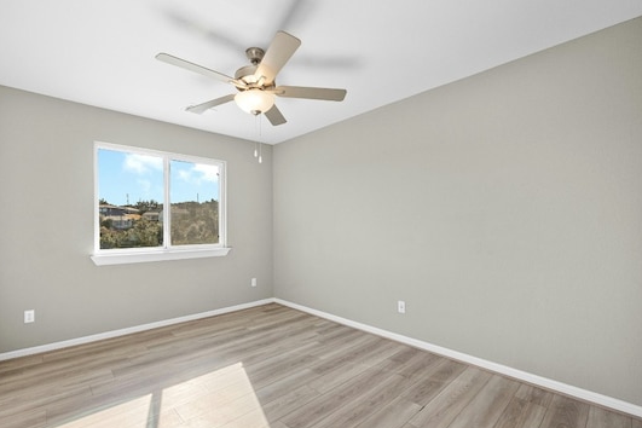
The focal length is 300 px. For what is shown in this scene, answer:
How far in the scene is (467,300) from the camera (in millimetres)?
2817

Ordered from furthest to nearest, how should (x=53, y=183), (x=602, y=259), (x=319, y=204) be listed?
1. (x=319, y=204)
2. (x=53, y=183)
3. (x=602, y=259)

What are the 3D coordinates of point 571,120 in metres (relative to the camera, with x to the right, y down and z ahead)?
(1.76, -0.66, 2.37)

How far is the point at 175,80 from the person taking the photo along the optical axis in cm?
265

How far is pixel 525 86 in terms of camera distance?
2572 millimetres

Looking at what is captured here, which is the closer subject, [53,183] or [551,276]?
[551,276]

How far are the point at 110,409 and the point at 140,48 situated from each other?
258 cm

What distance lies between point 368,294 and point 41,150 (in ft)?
12.2

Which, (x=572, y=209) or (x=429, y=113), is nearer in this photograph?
(x=572, y=209)

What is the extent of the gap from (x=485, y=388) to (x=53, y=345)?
3.92 metres

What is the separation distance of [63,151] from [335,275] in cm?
330

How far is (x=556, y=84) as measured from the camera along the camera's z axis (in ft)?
7.99

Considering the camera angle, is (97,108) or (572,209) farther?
(97,108)

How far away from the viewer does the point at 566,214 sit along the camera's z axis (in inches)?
92.7

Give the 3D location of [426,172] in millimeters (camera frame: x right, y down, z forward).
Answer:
(1014, -401, 3124)

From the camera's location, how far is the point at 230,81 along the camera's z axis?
2005 millimetres

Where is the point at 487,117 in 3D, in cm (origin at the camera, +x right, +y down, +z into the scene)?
(139, -80, 276)

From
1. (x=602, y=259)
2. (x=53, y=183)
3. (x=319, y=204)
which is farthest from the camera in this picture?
(x=319, y=204)

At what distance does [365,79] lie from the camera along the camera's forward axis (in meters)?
2.85

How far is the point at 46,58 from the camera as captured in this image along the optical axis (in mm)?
2239

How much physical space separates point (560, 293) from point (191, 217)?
3.88 meters

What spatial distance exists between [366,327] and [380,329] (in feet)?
0.58

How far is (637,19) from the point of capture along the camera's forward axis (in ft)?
7.12
